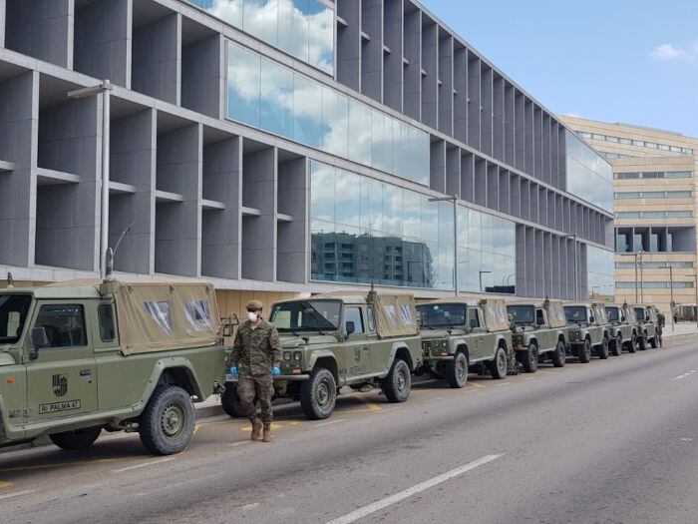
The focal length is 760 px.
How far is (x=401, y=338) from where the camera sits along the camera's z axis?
15516 millimetres

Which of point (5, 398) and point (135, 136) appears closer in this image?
point (5, 398)

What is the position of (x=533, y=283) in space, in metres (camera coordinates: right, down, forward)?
(14.46, 1.72, 59.60)

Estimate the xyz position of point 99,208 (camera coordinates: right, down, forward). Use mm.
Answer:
(-7953, -1715, 23934)

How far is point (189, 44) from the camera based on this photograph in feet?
96.5

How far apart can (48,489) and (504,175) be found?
170 ft

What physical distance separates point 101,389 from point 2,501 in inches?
68.5

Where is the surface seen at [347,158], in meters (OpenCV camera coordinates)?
(-0.07, -4.92, 35.98)

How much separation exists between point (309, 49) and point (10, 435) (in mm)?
28532

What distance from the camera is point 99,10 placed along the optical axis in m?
25.9

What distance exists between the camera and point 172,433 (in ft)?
31.6

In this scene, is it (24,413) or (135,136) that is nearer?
(24,413)

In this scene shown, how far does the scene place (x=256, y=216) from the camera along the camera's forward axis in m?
31.7

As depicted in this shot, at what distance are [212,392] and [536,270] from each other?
52768 mm

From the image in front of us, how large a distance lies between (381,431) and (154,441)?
3.53 metres

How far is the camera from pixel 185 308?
10330 millimetres

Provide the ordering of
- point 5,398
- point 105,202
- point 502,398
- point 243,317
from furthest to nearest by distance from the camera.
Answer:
point 243,317
point 105,202
point 502,398
point 5,398

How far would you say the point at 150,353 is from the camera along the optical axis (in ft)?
30.9

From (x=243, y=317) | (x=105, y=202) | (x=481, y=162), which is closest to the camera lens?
(x=105, y=202)

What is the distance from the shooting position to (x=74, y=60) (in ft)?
87.6

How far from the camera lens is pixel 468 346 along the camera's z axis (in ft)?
60.3

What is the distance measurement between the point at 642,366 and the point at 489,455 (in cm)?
1712
